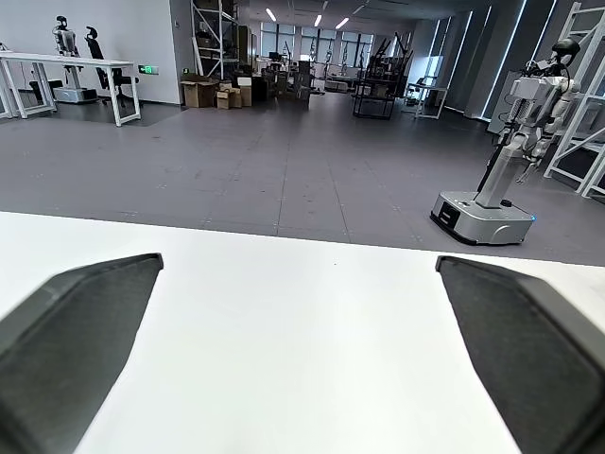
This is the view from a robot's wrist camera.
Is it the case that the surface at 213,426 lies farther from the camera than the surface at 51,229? No.
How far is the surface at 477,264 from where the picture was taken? About 81 mm.
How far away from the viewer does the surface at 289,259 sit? About 402 mm.
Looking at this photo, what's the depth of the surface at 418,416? About 245 mm.
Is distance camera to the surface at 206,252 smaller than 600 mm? Yes.
